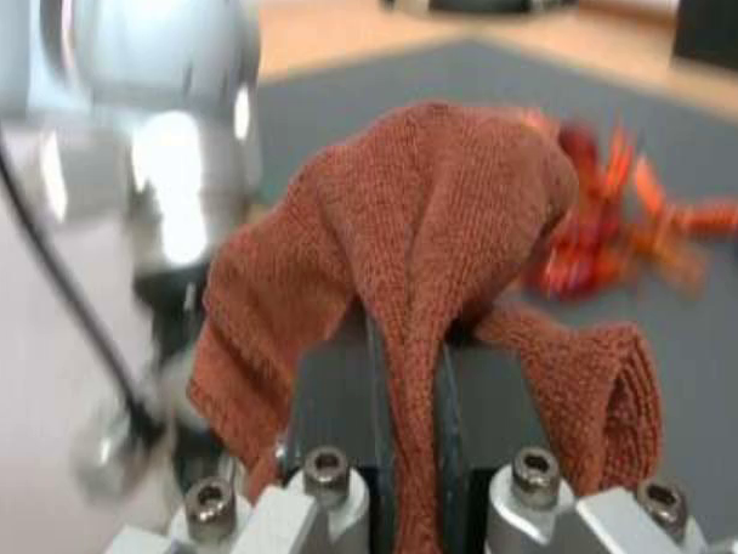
What depth would a depth sensor at the camera report for pixel (62,439)? Approx. 102.1 centimeters.
From the camera's point of view, which is nearer: pixel (381,401) or pixel (357,10)? Pixel (381,401).
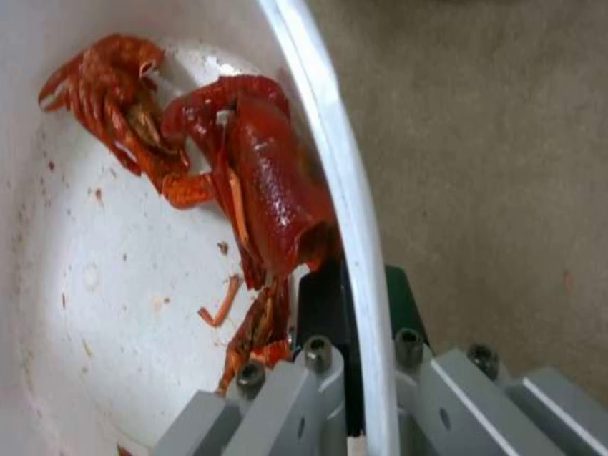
What depth would a depth sensor at the camera report for pixel (468,41)? Approx. 57.3 centimeters.
From the camera's point of view, which is nearer: pixel (538,49) or pixel (327,1)? Pixel (538,49).
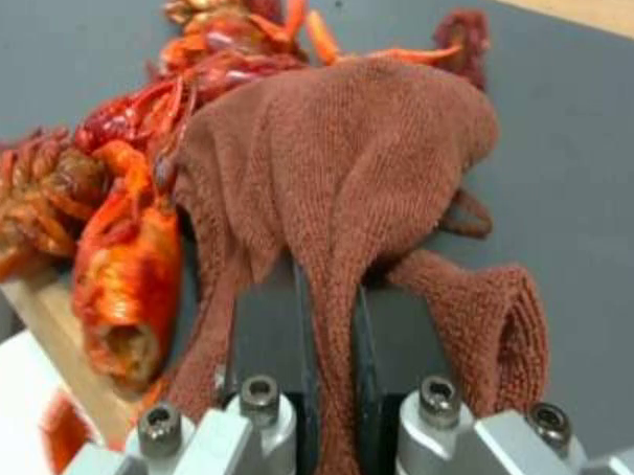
What depth would a depth sensor at the camera report for pixel (185,20)? Approx. 34.2 centimeters.
From the camera's point of view, which is nearer: pixel (428,156) or pixel (83,24)? Pixel (428,156).
